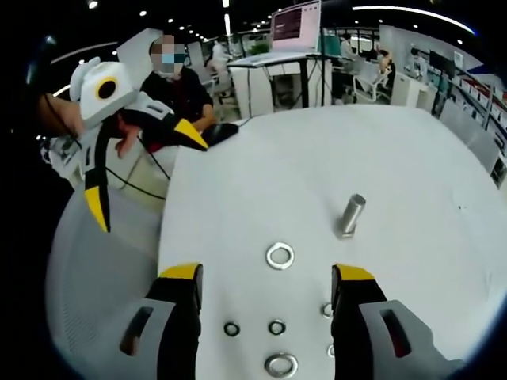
- Is the small washer @ (279, 245) more than 70 mm in width? Reply YES or NO.
- NO
- How far is the small washer @ (279, 245) from where the picture was taken in millimetres?
- ~203 mm
